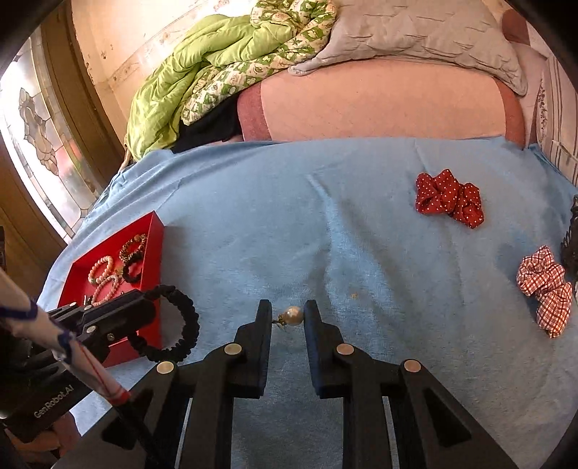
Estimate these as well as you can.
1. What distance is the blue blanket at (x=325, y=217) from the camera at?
Estimated at 25.9 cm.
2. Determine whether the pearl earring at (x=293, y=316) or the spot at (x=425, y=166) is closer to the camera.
The pearl earring at (x=293, y=316).
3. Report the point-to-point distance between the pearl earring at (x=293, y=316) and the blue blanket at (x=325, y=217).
Just about 16.6 cm.
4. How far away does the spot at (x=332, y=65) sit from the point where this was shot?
The camera is 37.1 cm from the spot at (x=332, y=65).
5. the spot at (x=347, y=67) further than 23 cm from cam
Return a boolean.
True
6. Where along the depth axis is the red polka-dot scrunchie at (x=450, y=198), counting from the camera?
18.5 cm or so.
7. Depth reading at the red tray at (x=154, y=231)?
I'd estimate 29.5 cm.
